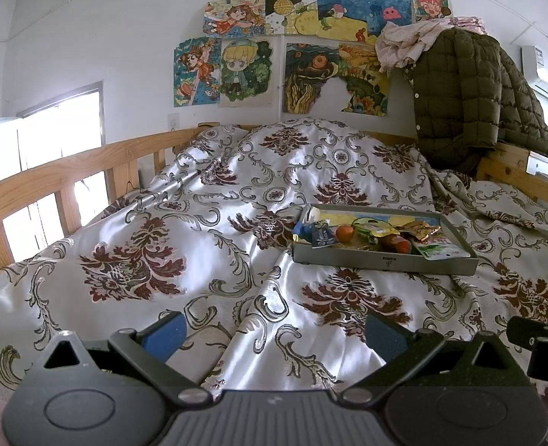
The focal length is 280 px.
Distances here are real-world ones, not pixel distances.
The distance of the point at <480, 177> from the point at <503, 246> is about 18in.
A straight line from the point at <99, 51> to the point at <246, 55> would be 36in long.
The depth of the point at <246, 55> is 48in.
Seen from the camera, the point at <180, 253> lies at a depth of 15in.
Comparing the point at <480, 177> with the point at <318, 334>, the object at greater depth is the point at <480, 177>.
